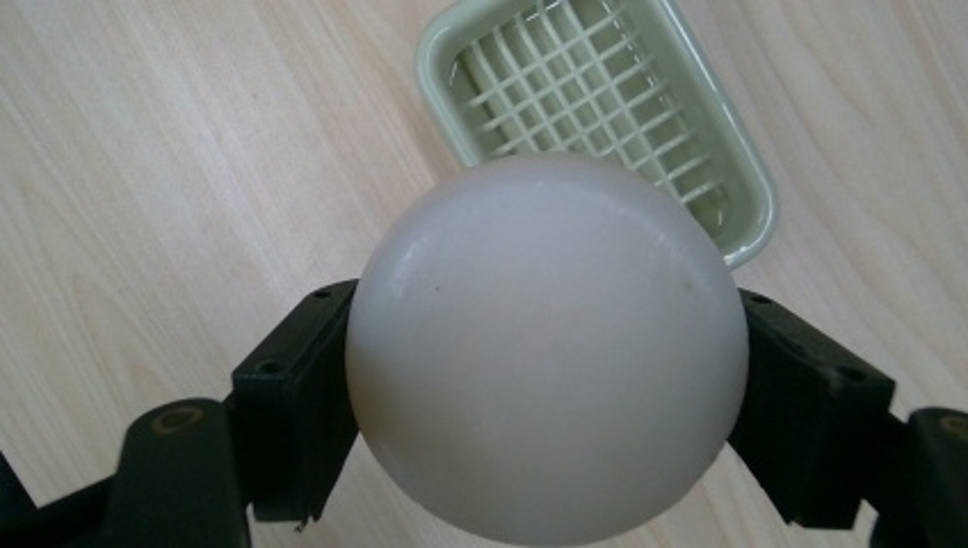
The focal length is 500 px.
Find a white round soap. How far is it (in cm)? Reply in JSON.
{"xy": [546, 339], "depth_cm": 7.1}
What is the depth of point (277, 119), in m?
0.195
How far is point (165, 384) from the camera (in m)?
0.206
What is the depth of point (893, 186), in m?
0.189
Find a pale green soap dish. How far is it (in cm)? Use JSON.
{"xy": [553, 74], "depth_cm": 17.2}
